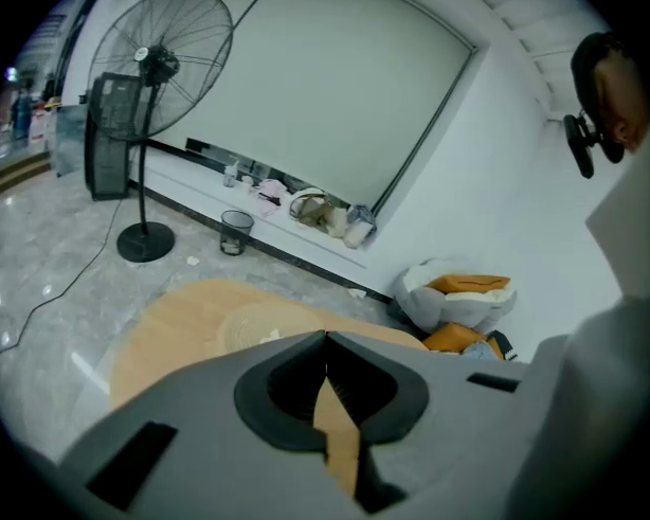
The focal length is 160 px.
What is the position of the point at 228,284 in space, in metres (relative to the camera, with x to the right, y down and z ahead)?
(-0.272, 0.071, 0.407)

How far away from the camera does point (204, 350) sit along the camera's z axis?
0.26 meters

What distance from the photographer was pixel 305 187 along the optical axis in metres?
1.22

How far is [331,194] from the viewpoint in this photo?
4.095 ft

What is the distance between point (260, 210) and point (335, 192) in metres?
0.60

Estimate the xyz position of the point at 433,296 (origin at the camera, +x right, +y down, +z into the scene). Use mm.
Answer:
(642, 218, 839)

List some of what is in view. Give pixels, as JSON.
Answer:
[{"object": "tabletop", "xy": [173, 326]}]

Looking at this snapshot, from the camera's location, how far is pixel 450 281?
0.78 m

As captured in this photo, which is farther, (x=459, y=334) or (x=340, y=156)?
(x=340, y=156)

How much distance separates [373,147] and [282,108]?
2.379 feet

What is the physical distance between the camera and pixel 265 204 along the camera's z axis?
106.4cm

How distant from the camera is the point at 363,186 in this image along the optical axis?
1212mm

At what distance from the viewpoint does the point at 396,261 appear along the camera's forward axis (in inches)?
50.38

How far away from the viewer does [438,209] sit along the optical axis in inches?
40.02

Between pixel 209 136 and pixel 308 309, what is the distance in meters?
1.48

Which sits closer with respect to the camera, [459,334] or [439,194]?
[459,334]

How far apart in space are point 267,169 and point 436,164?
1240 millimetres

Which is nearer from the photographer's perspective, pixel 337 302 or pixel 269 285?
pixel 269 285
